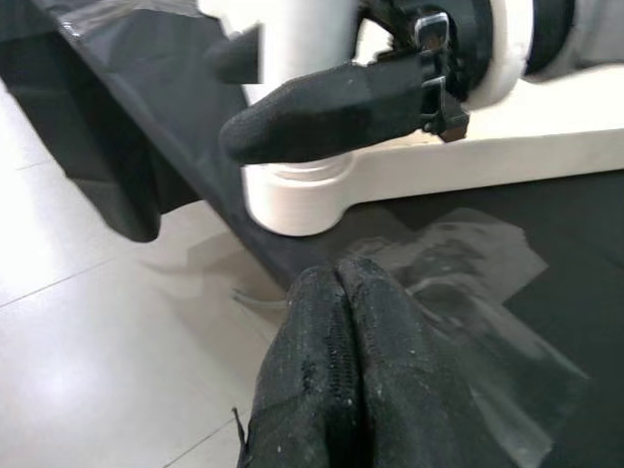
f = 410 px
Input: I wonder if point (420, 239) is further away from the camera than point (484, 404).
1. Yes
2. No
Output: 1.
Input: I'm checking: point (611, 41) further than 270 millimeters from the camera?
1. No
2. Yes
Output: 1.
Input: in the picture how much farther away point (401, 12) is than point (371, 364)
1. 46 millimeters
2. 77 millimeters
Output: 2.
